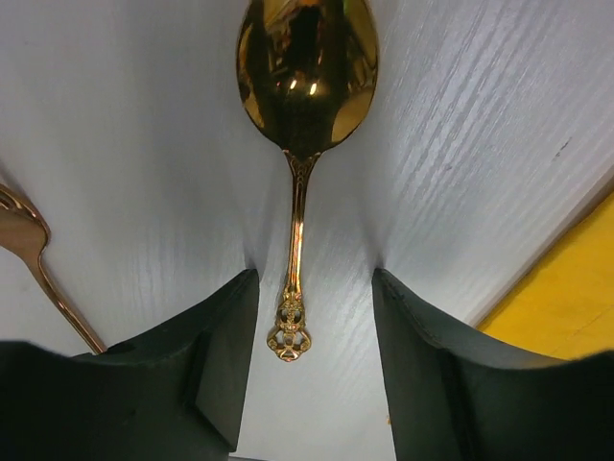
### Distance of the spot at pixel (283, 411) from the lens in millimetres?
~221 mm.

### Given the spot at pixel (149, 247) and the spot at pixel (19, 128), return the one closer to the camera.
The spot at pixel (19, 128).

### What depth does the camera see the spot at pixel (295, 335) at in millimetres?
~172 mm.

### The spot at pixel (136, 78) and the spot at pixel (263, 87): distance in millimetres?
~36 mm.

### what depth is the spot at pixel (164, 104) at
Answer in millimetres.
~105 mm.

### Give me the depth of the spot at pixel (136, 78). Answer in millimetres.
~100 mm.

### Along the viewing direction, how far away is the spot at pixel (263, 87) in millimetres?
~95 mm.

